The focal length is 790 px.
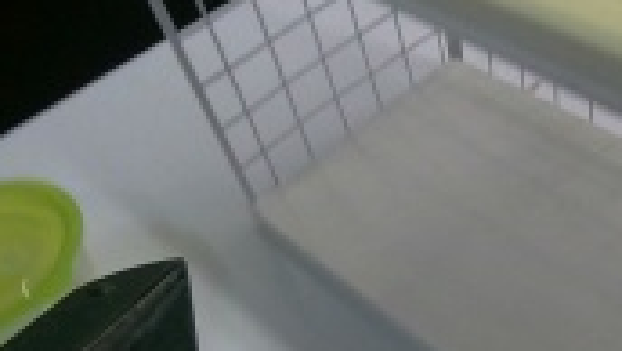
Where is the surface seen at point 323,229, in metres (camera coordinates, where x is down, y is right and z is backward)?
(0.027, 0.008, -0.396)

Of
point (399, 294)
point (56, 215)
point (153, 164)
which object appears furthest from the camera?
point (153, 164)

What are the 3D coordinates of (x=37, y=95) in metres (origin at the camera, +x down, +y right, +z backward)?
(-0.121, -0.417, -1.385)

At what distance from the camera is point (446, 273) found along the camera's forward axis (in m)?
0.353

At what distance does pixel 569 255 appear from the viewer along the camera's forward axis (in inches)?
13.37

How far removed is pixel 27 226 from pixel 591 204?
25.9cm

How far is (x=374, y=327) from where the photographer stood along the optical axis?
0.362 m

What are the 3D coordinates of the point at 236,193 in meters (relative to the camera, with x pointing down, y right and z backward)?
(0.011, -0.038, -0.456)

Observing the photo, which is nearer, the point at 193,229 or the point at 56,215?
the point at 56,215

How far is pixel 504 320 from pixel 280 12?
324 millimetres

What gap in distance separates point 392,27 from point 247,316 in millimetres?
222

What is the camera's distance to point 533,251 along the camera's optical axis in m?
0.347

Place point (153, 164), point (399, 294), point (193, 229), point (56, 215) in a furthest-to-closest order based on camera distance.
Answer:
point (153, 164)
point (193, 229)
point (56, 215)
point (399, 294)

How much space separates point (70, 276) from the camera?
0.365m

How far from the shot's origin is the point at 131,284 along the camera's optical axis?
0.289ft

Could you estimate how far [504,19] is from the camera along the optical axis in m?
0.163

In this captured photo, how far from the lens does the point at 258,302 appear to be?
39.5 cm

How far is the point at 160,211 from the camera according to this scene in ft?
1.519

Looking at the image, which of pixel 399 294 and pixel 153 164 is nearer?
pixel 399 294

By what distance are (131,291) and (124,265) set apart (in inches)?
14.28

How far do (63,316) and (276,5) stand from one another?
0.523m

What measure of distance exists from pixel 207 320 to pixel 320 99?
15.8 centimetres
